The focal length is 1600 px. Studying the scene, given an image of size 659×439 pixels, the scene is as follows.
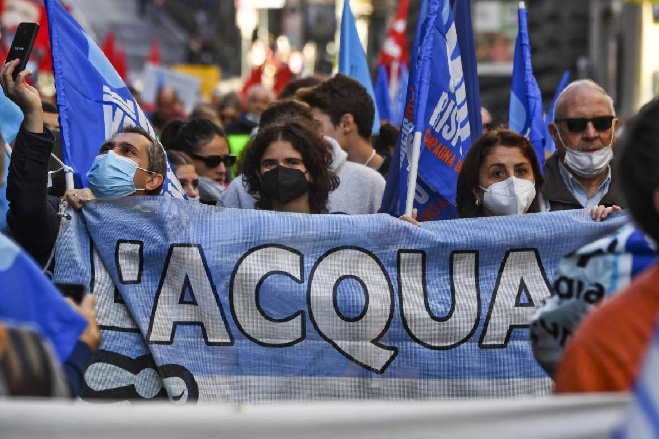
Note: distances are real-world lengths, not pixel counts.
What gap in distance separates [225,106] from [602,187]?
42.0 ft

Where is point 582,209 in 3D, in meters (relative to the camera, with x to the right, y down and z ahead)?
(1.10, -0.05, 7.00)

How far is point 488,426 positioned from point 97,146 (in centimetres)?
468

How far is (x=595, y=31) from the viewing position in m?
29.9

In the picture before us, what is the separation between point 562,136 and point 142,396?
2.99 metres

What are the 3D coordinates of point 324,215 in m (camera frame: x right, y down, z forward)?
(-0.02, -0.02, 6.56)

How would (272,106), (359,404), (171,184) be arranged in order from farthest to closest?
(272,106) → (171,184) → (359,404)

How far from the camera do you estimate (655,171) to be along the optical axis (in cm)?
317

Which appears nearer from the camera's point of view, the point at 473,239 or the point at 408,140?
the point at 473,239

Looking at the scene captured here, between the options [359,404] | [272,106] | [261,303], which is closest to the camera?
[359,404]

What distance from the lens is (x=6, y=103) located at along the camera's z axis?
25.8 feet

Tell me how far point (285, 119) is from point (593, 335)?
5158mm

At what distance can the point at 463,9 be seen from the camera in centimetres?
890

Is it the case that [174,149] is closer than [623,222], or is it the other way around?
[623,222]

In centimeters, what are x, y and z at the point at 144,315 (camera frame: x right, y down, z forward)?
(-72, 37, 623)

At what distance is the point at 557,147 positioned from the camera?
8.37 metres

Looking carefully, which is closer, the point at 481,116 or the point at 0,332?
the point at 0,332

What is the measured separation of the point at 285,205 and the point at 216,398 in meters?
1.47

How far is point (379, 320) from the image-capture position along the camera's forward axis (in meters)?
6.29

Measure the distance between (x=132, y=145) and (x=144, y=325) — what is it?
3.57 ft

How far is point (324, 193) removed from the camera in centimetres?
757

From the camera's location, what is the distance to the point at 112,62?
19453 mm

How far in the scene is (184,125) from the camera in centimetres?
980
